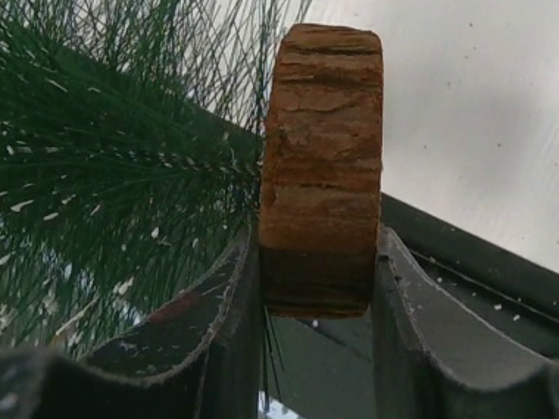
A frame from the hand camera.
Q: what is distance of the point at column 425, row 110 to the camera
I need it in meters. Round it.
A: Approximately 0.29m
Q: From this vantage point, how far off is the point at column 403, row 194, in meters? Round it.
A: Approximately 0.30m
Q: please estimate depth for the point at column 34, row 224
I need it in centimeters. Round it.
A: Approximately 17cm
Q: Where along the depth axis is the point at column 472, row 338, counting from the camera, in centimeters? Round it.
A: Approximately 8cm
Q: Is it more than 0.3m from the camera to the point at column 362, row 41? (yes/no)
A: No
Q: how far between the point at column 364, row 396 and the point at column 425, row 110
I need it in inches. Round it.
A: Approximately 6in
